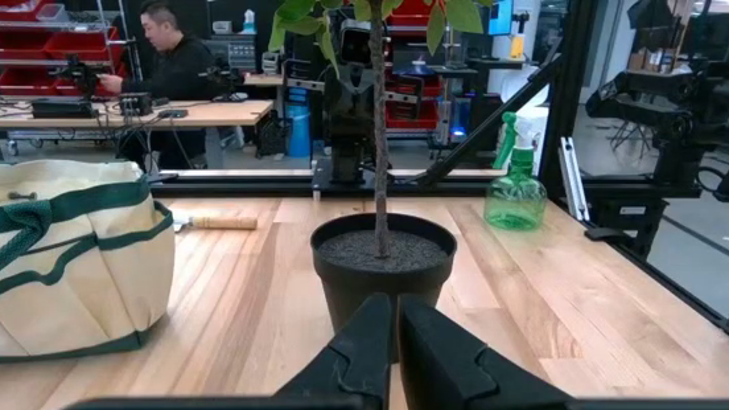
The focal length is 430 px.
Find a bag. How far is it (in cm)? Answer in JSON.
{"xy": [52, 229], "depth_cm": 31.5}
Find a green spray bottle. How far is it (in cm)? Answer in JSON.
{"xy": [515, 203], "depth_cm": 62.1}
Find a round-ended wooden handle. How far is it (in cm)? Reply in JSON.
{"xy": [204, 222], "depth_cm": 62.7}
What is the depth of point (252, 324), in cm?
41.3
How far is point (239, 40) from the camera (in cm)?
446.0
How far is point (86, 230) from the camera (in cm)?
32.7
